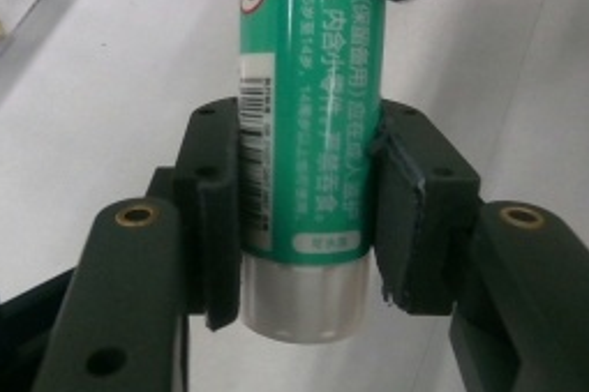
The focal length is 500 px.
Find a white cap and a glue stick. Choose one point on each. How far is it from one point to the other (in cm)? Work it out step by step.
White cap: at (303, 300), depth ≈ 10.1 cm
Glue stick: at (310, 1), depth ≈ 8.7 cm
Difference in the image plane ≈ 5.5 cm
Depth difference = 10.1 − 8.7 = 1.4 cm
Total distance = √(difference in the image plane² + depth difference²) = √(5.5² + 1.4²) = 5.7 cm
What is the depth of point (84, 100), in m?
0.224
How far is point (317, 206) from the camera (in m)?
0.097
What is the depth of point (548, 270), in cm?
6.8
